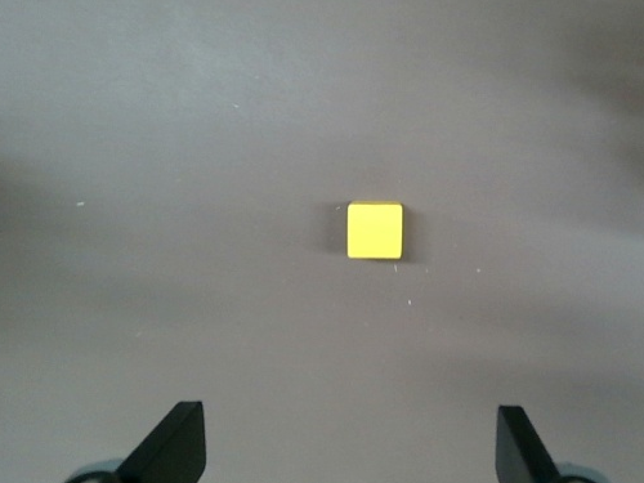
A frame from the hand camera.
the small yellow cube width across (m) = 0.050
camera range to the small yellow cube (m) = 0.460
